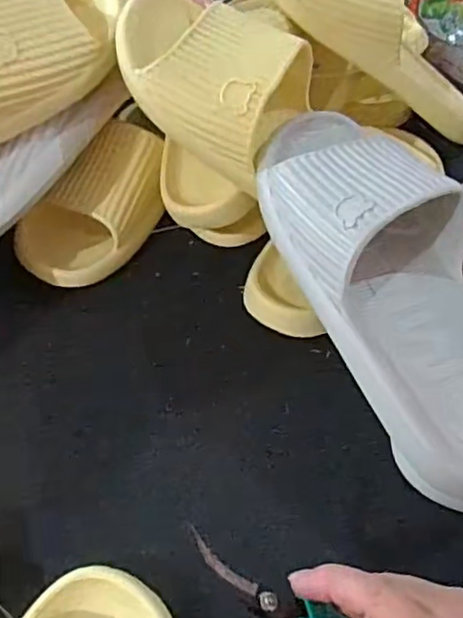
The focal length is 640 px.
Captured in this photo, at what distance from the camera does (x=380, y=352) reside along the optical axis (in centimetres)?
37.8

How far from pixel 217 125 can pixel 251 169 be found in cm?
3.8

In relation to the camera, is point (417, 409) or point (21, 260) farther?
point (21, 260)

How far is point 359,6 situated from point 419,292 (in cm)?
25.9

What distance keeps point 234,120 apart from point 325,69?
200 millimetres

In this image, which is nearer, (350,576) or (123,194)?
(350,576)

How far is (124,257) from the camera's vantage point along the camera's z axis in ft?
1.68

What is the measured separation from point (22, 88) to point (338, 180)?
0.715 ft

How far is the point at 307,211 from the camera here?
395 millimetres

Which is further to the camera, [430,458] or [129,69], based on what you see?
[129,69]

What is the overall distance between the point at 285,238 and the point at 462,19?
1.667 ft

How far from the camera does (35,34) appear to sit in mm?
427

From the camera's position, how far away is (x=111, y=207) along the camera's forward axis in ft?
1.65

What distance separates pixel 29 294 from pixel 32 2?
20.6 centimetres

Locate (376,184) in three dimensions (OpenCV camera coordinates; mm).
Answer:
(89, -77, 387)

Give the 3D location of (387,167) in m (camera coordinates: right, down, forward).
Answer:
(0.100, -0.090, 0.398)

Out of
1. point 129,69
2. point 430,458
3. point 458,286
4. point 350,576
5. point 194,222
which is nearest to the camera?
point 350,576

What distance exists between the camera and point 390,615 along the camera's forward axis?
0.29 metres

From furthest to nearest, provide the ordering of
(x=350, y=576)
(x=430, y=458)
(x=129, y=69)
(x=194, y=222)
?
(x=194, y=222), (x=129, y=69), (x=430, y=458), (x=350, y=576)

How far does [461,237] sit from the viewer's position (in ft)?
1.32

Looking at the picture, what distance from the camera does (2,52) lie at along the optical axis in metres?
0.42

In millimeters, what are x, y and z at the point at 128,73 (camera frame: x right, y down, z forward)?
(-70, -161, 437)

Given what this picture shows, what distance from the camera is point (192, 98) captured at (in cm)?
42.4
